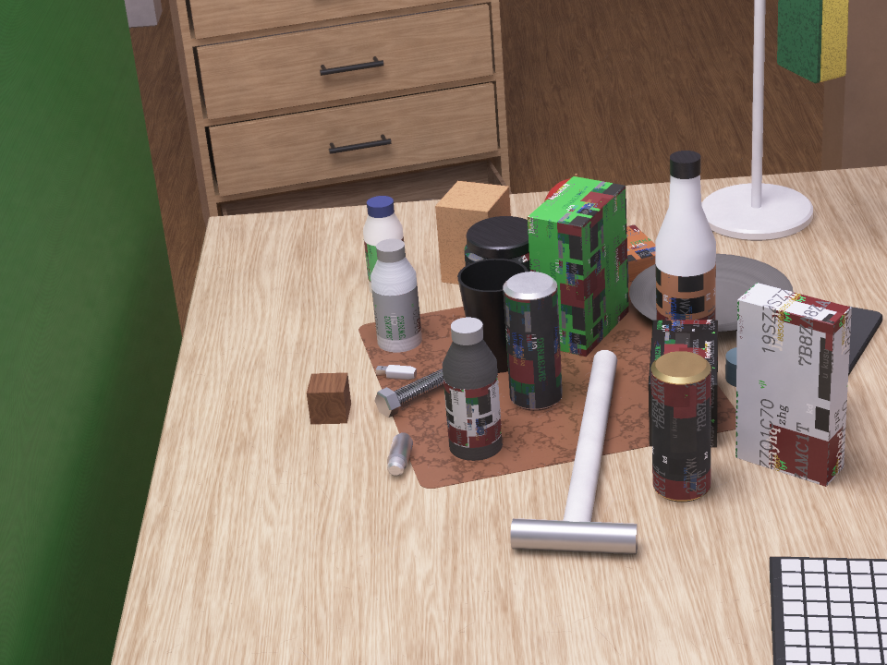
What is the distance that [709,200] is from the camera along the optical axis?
2096mm

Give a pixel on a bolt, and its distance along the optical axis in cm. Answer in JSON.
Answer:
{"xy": [407, 392], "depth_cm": 176.0}

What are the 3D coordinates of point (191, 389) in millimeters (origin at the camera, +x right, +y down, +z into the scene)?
(-265, 60, 1831)

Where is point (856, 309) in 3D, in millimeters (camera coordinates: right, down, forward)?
(440, -24, 1856)

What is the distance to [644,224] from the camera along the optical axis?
82.07 inches

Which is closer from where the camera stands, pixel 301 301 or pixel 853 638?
pixel 853 638

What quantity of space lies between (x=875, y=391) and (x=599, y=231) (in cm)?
32.0

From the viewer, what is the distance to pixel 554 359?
1720mm

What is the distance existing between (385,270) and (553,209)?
0.188 meters

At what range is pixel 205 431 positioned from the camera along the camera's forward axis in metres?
1.757

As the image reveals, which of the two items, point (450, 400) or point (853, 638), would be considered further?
point (450, 400)

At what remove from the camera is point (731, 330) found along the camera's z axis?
5.965 ft

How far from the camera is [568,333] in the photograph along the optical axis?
1.824 meters

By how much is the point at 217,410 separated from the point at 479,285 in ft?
0.985

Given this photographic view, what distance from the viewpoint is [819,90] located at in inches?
156.91

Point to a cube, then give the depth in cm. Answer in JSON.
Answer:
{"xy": [329, 398], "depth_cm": 173.7}

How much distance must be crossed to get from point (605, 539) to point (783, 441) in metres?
0.208

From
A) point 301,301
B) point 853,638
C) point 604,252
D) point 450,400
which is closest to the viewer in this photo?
point 853,638

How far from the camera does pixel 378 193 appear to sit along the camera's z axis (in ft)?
11.319
